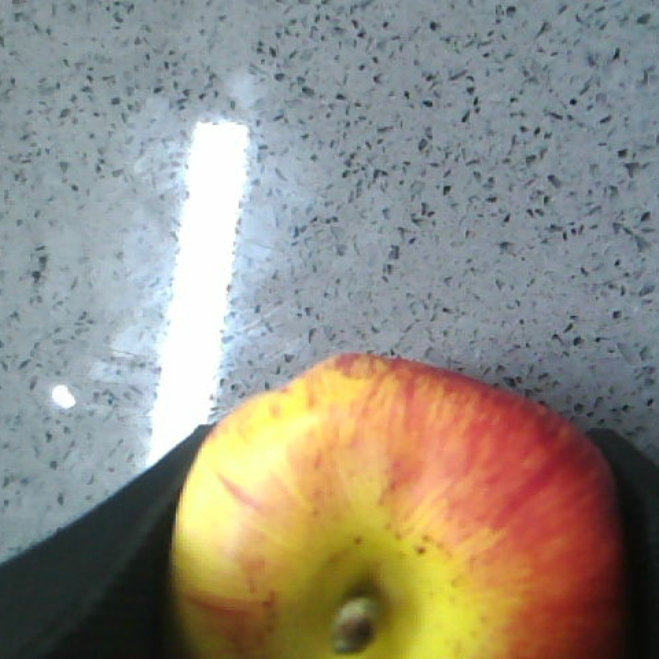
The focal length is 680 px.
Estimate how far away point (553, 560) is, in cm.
8.3
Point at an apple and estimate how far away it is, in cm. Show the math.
Pixel: (385, 508)
Edges: (179, 506), (617, 506)
Apparent size = 617 - 179 = 438 px
Actual size ≈ 5.7 cm
Depth = focal length × actual size / apparent size = 680 × 5.7 / 438 = 8.8 cm
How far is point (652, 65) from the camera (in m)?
0.151
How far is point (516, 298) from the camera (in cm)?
15.1
